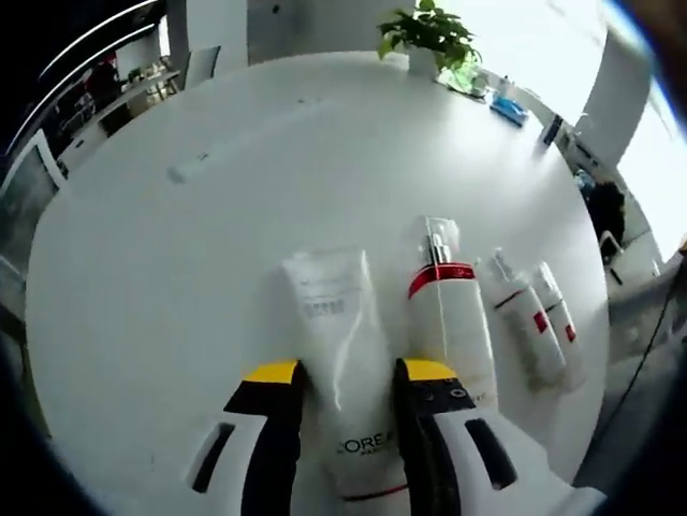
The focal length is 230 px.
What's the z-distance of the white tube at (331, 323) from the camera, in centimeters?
It's 10.5 centimeters away.

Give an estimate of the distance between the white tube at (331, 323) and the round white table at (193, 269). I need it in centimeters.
Somewhere around 12.1 centimeters.

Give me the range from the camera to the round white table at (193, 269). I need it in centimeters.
That's 14.7 centimeters.

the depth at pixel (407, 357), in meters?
Looks like 0.126 meters.

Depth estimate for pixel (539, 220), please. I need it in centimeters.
22.6 centimeters from the camera.

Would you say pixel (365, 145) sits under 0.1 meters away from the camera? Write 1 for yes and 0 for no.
0

